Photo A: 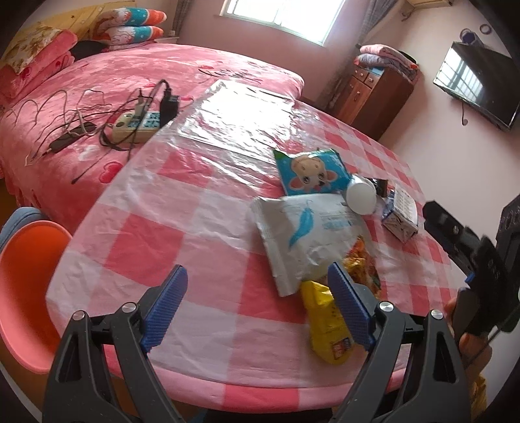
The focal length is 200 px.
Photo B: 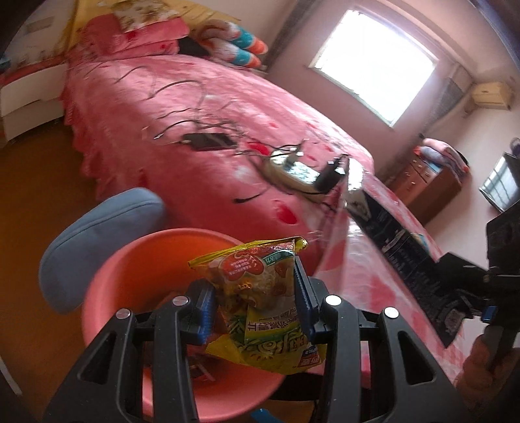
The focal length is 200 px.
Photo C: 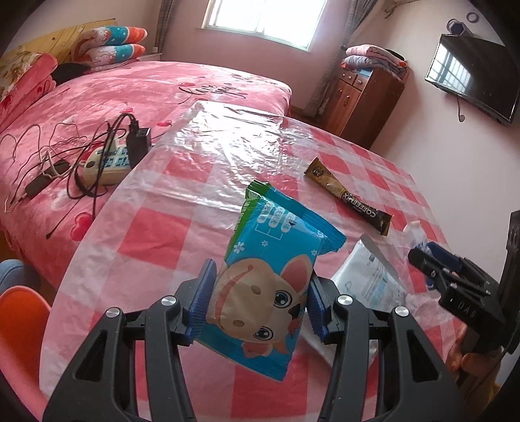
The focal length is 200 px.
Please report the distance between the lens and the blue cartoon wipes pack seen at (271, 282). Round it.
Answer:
0.09 m
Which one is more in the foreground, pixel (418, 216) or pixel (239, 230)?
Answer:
Pixel (239, 230)
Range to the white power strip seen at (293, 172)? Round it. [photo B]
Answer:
0.45 m
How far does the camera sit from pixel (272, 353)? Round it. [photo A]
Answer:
0.12 m
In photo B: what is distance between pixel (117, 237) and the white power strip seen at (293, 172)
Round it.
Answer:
0.38 m
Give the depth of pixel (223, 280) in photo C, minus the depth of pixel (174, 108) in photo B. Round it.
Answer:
-0.38 m
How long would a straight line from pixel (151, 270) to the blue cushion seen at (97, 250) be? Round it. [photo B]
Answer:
0.09 m
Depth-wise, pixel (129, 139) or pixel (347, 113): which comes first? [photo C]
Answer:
Pixel (129, 139)
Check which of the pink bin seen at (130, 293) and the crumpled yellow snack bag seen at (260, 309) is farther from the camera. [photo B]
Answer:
The pink bin
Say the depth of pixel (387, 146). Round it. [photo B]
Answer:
2.16 m
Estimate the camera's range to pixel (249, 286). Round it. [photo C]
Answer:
0.09 m
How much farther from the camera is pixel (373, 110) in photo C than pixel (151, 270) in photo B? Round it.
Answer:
1.01 m
